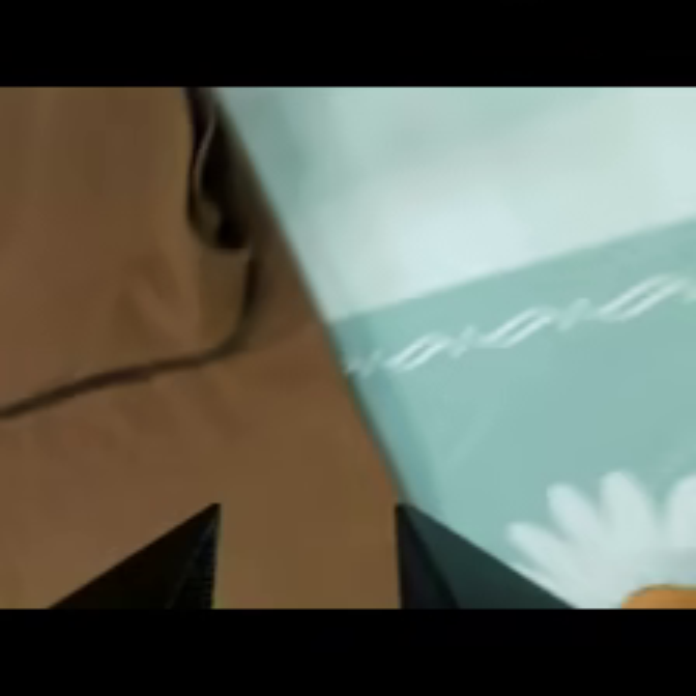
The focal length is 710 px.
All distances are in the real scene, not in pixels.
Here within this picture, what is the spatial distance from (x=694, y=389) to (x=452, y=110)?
0.111 meters

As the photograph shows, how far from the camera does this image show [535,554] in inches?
10.33

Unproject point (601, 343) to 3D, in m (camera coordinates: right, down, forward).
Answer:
(0.093, -0.013, 0.221)

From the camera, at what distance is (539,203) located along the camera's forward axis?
0.214 meters

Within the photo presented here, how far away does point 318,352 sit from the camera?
10.55 inches

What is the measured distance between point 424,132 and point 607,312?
0.259 feet

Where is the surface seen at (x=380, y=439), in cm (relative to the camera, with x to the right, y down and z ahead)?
(3.0, 2.0, 27.3)

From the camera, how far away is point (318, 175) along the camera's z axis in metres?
0.243

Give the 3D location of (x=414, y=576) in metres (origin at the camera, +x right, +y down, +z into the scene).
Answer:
(0.028, 0.047, 0.177)

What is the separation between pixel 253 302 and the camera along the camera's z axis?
0.272 m

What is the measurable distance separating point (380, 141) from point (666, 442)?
132 mm

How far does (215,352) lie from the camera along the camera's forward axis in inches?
11.35

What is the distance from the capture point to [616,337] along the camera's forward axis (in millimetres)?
219

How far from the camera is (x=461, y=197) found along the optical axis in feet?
0.735

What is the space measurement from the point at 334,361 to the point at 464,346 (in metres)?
0.050

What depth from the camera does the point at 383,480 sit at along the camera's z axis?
279 mm

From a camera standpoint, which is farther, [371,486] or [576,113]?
[371,486]

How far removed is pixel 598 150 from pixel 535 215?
0.024 meters

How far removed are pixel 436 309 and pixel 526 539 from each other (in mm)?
92
